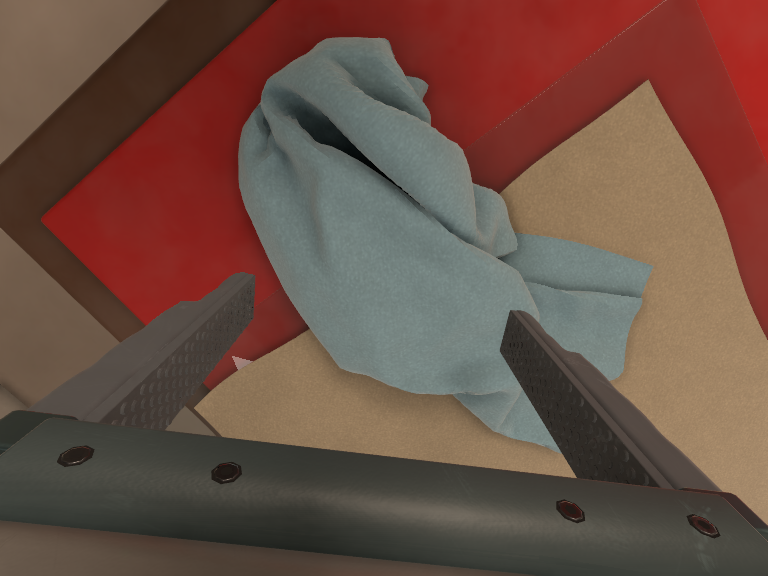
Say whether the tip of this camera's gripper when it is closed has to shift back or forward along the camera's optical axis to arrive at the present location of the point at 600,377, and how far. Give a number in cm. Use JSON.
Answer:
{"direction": "back", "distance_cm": 6.2}

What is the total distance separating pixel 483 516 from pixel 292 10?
0.998 feet

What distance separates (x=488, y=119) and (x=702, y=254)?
0.641 feet

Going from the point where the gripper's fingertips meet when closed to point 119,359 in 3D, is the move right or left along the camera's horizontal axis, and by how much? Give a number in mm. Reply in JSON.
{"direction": "left", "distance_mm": 72}

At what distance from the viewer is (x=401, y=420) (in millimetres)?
354

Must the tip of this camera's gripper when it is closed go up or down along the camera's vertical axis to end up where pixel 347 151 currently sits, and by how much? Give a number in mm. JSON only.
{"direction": "up", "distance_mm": 103}

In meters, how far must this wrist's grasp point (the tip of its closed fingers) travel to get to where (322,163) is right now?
0.098

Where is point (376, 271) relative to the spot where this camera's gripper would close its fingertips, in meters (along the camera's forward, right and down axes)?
(0.054, -0.004, -0.024)

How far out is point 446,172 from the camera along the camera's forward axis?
0.758 feet

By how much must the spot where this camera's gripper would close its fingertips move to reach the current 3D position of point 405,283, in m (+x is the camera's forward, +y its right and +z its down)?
(0.057, 0.015, -0.016)

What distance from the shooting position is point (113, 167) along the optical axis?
0.293 m

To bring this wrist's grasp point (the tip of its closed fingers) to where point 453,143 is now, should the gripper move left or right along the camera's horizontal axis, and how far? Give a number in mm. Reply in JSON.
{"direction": "right", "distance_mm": 42}

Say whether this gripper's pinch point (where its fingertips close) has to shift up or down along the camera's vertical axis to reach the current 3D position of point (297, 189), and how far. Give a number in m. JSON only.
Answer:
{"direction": "up", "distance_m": 0.078}

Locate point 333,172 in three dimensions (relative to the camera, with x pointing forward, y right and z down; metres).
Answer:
(0.239, -0.030, -0.068)

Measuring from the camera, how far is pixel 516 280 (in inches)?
10.40

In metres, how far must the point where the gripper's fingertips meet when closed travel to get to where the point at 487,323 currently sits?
0.096

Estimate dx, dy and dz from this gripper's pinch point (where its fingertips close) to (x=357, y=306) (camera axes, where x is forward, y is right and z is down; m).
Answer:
(0.057, -0.016, -0.001)

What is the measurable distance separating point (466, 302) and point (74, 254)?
30.0 centimetres

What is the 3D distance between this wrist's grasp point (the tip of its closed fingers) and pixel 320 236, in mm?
78

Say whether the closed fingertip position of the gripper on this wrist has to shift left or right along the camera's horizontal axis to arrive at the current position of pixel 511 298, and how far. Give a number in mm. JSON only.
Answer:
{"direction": "right", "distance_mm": 86}
